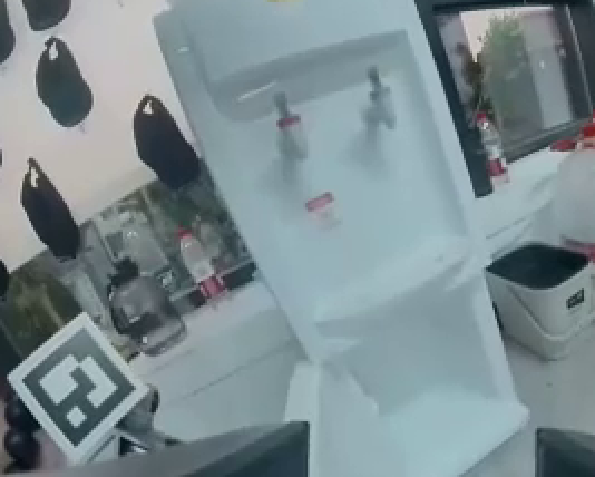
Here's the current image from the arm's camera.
> Any idea how far the surface at 172,70 is from the surface at 215,217? Answer in a sentence.
The 3D distance between the surface at 172,70 and the surface at 215,217 comes to 73.2 cm.
> Depth check: which is nearer the camera, the surface at 564,3 or the surface at 172,70? Answer in a sentence.
Between the surface at 564,3 and the surface at 172,70, the one that comes first in depth is the surface at 172,70.
> Which lies at the greater depth: the surface at 513,43 or the surface at 270,402? Answer in a sentence.
Between the surface at 513,43 and the surface at 270,402, the object deeper in the scene is the surface at 513,43.
> What's the range from the camera to the surface at 163,346? Answer in a sentence.
The surface at 163,346 lies at roughly 81.9 cm from the camera.
> The surface at 564,3 from the surface at 163,346, distance? Reply in plain English.
Straight-line distance, the surface at 564,3 to the surface at 163,346: 202.3 cm.
> When you look at this picture and think about how far things are from the camera, which would you say is nearer, the surface at 587,241 or the surface at 215,217? Answer in a sentence.
Between the surface at 587,241 and the surface at 215,217, the one that comes first in depth is the surface at 587,241.
> How far are the surface at 270,402 and the surface at 513,43 from each other? Answer in a sentence.
Measured point to point, the surface at 270,402 and the surface at 513,43 are 157.1 cm apart.
